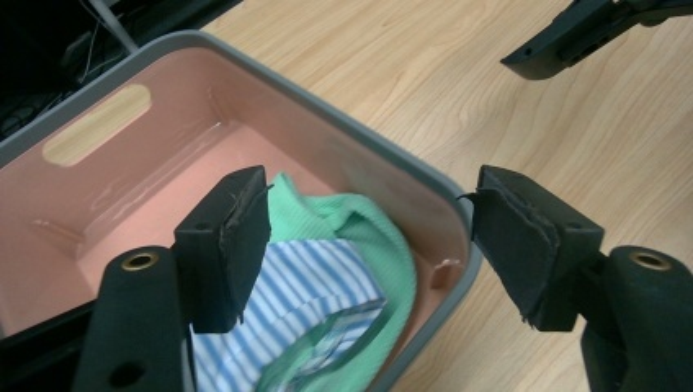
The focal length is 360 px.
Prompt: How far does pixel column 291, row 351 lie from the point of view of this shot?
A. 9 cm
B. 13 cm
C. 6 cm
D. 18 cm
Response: D.

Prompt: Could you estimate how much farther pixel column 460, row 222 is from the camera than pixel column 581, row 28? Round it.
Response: 3 cm

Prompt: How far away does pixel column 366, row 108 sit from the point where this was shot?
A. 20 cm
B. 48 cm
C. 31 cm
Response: C.

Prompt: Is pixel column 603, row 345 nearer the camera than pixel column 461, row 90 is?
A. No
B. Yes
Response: B.

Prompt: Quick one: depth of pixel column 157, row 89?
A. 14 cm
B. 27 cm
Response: B.

